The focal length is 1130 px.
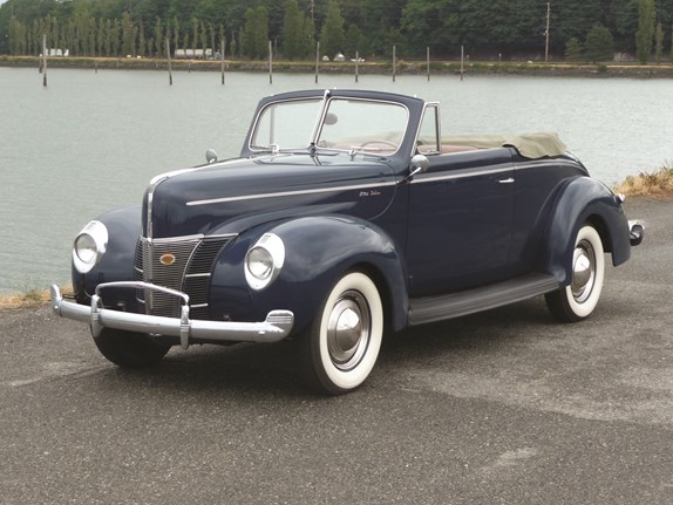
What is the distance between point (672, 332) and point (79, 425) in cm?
442

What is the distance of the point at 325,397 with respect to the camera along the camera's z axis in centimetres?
656

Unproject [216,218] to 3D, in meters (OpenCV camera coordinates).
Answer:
(-0.70, -0.20, 6.55)

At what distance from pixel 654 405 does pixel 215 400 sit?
98.6 inches

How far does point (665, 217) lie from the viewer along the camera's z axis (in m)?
14.8

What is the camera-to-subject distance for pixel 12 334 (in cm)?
831

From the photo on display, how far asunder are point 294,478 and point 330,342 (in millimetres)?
1419

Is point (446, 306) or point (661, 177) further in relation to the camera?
point (661, 177)

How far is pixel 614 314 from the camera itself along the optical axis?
352 inches

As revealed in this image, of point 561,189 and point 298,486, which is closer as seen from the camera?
point 298,486

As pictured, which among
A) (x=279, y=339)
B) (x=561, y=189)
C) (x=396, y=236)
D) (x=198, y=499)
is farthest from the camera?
(x=561, y=189)

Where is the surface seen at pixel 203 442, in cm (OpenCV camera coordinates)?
(-67, 96, 572)

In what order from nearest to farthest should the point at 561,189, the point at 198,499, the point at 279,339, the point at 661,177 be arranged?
the point at 198,499, the point at 279,339, the point at 561,189, the point at 661,177

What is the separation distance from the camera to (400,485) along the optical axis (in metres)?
5.13

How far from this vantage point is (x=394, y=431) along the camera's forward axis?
5.92 meters

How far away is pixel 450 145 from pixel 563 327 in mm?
1667

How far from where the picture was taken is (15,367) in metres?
7.34

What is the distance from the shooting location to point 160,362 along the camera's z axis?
7.48 meters

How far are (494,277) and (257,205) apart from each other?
227cm

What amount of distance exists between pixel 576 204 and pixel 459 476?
153 inches

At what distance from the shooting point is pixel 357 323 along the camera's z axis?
21.7 ft

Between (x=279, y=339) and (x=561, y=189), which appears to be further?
(x=561, y=189)

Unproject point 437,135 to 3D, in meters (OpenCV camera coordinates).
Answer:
(0.70, -0.80, 7.77)
